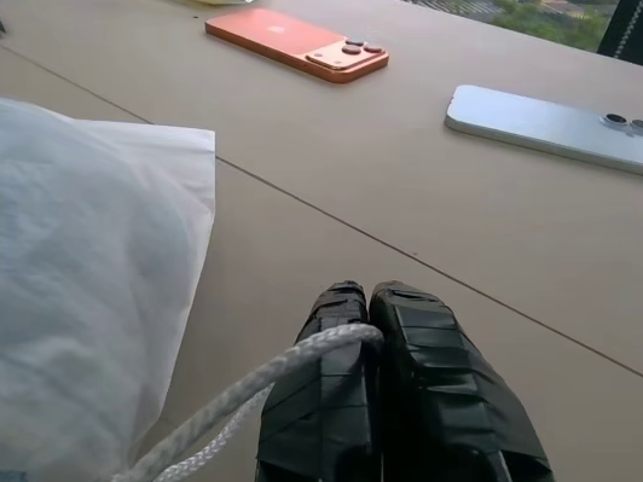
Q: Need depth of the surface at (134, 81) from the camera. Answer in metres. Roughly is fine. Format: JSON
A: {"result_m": 0.32}
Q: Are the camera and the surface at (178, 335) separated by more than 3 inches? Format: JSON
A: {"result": true}
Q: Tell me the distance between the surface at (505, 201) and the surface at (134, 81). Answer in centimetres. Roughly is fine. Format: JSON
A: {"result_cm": 25}
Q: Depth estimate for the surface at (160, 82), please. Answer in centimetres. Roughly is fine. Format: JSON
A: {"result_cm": 32}
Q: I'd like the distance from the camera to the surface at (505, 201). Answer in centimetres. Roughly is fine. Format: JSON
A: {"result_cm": 24}
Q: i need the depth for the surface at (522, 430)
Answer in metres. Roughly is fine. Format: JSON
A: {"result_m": 0.06}
